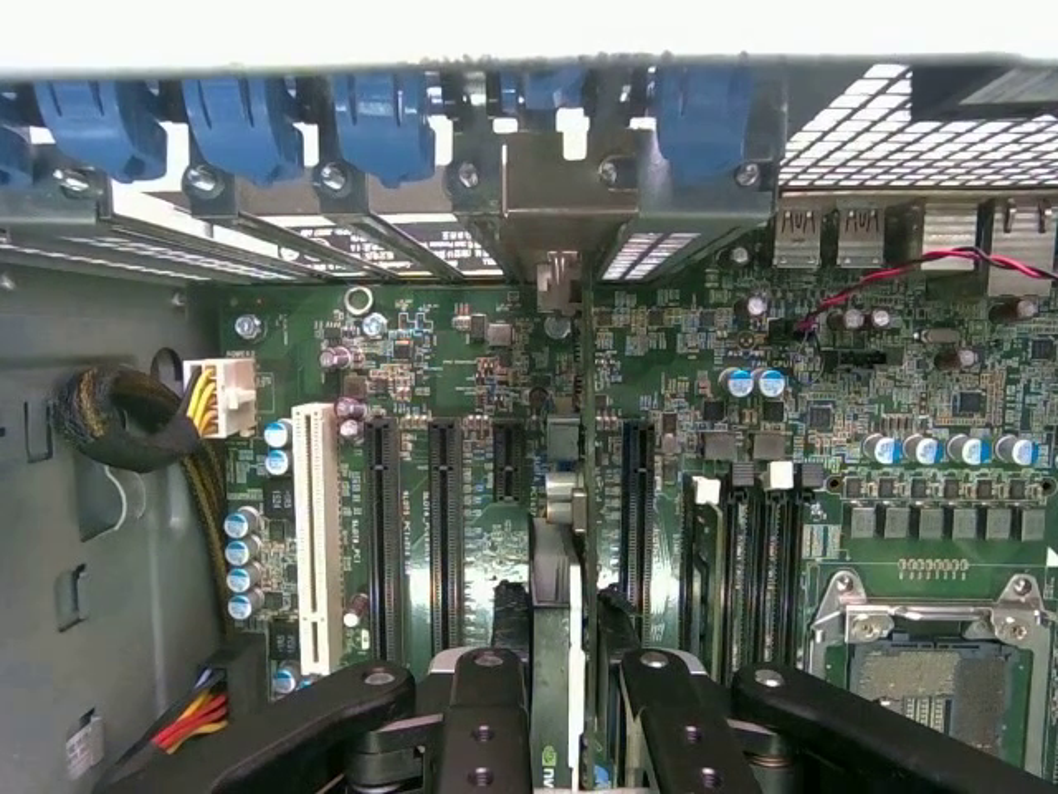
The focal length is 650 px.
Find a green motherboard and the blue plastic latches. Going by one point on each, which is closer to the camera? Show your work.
Green motherboard: pixel (779, 348), depth ≈ 20.3 cm
Blue plastic latches: pixel (382, 123), depth ≈ 8.3 cm
Compare the depths: 8.3 < 20.3
Closer to the camera: blue plastic latches
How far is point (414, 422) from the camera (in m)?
0.210
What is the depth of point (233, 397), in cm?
19.3
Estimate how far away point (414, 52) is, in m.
0.055
